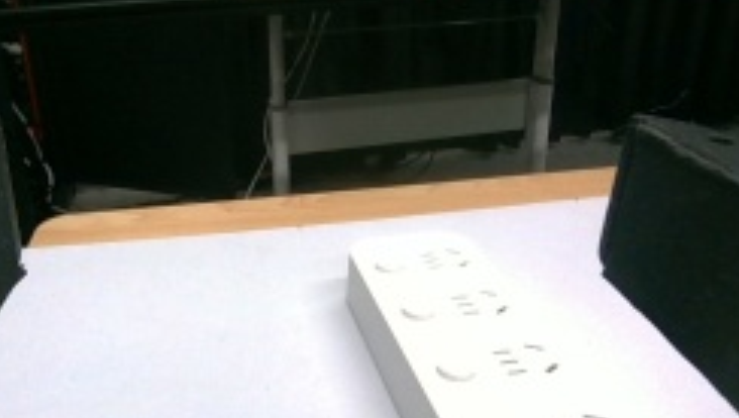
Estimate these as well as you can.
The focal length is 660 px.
Q: Is the gap between the camera and pixel (255, 128) smaller than 1 m? Write 1 for yes and 0 for no.
A: 0
Q: Is the gap between the camera and pixel (531, 134) smaller than 3.7 m? Write 1 for yes and 0 for no.
A: 1
Q: Is the gap between the camera and pixel (59, 25) smaller than 0.8 m? Write 1 for yes and 0 for no.
A: 0
Q: Is the gap between the camera and pixel (573, 83) smaller than 5 m? Write 1 for yes and 0 for no.
A: 1
Q: Is the gap between the camera and pixel (216, 222) smaller than 0.2 m? Write 1 for yes and 0 for no.
A: 0
Q: Is the gap between the camera and pixel (452, 201) smaller than 0.3 m? Write 1 for yes and 0 for no.
A: 0
